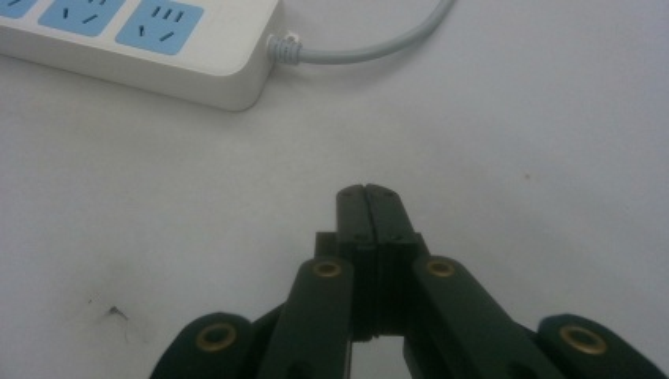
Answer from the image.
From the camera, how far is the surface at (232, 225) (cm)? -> 16.1 cm
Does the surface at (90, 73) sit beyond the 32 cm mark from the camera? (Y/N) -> N
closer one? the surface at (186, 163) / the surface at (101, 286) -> the surface at (101, 286)
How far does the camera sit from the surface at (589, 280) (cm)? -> 15.5 cm
